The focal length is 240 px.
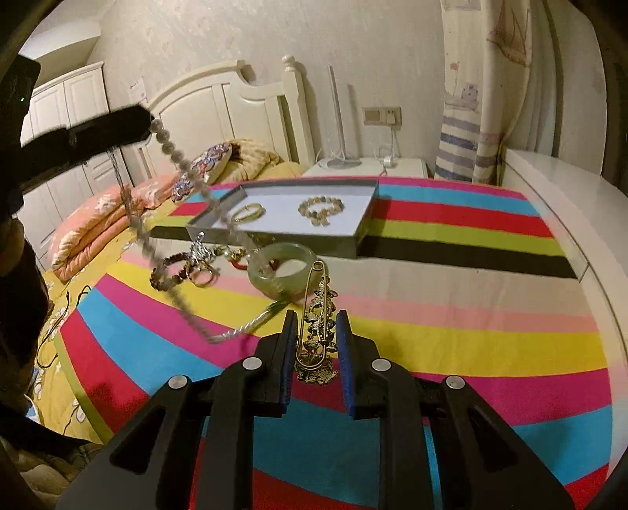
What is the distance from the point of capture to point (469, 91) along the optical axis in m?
0.48

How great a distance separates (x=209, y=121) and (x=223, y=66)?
14.37 inches

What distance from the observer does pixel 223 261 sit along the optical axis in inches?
12.62

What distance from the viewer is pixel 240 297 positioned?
0.26 meters

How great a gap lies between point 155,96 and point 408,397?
1.89 meters

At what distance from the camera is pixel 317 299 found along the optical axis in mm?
137

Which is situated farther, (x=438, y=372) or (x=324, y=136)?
(x=324, y=136)

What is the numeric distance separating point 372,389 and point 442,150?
0.83 meters

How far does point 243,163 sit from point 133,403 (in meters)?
1.08

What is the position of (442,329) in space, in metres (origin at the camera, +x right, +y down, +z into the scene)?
(0.110, 0.061, 0.183)

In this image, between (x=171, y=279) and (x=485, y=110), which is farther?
(x=485, y=110)

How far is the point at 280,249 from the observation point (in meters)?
0.28

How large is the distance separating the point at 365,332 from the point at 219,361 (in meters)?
0.13

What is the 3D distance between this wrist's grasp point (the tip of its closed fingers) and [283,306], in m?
0.11

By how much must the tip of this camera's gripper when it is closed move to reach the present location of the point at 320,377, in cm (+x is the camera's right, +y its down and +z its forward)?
(0.1, 2.2, -1.9)

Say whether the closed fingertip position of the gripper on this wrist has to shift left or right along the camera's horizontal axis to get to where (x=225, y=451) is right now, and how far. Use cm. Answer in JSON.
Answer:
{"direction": "left", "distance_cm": 2.2}

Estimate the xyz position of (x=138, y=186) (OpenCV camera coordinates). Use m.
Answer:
(-1.372, -0.560, 1.437)

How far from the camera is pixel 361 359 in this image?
0.273 feet

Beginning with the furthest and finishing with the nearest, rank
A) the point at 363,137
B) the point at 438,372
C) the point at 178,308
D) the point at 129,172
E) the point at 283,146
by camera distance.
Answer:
the point at 129,172
the point at 283,146
the point at 363,137
the point at 178,308
the point at 438,372

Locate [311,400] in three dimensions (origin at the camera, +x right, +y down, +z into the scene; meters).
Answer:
(-0.004, 0.105, 0.158)

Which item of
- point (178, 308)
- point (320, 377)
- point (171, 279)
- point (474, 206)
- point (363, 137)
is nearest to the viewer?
point (320, 377)

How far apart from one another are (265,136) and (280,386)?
1.28 meters

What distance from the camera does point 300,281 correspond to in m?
0.24

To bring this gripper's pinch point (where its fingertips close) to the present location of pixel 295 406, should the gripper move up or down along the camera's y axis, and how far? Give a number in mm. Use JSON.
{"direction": "down", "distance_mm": 73}

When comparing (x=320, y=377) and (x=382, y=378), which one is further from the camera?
(x=320, y=377)

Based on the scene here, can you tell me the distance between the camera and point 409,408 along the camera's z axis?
5.5cm

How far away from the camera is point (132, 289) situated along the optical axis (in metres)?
0.31
